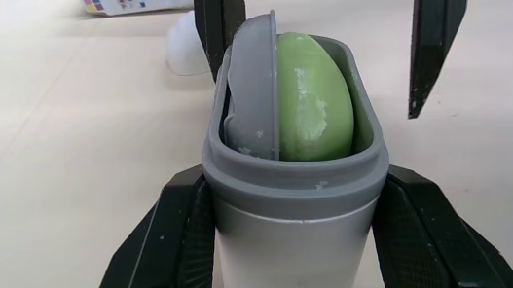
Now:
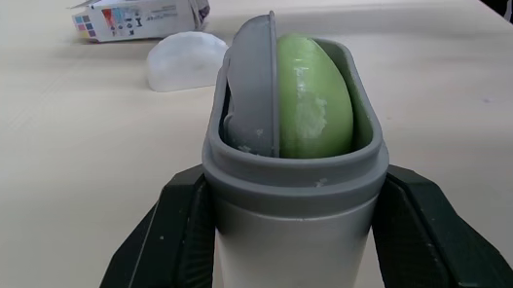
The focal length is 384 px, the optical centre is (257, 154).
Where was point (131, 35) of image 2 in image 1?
[143, 7]
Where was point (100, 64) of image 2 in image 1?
[112, 43]
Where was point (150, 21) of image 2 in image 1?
out of view
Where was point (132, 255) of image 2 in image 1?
on the gripper
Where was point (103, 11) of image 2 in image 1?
out of view
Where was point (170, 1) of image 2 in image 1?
out of view
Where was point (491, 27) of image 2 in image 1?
out of view
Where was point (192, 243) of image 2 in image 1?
on the gripper
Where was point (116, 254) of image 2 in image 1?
on the gripper
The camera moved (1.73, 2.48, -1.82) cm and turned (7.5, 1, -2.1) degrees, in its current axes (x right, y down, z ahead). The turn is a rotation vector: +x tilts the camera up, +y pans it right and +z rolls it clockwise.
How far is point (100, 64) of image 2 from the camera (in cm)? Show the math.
Same point in image 1: (112, 43)
Lens distortion: small
Corrected for the turn = (112, 43) rotated by (-7.5, -1, 2.1) degrees = (112, 90)
Disparity in y = 90 − 64 = 26 px
Pixels from centre = 90 − 154 = -64 px
Depth = (focal length × move down − pixels from centre × move ahead) / disparity = (384 × 2.48 − (-64) × (-1.82)) / 26 = (952.32 − 116.48) / 26 = 835.84 / 26 = 32.1 cm
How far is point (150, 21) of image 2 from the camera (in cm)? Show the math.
Same point in image 1: out of view, so can't triangulate
Depth by eye ≈ 34.3 cm
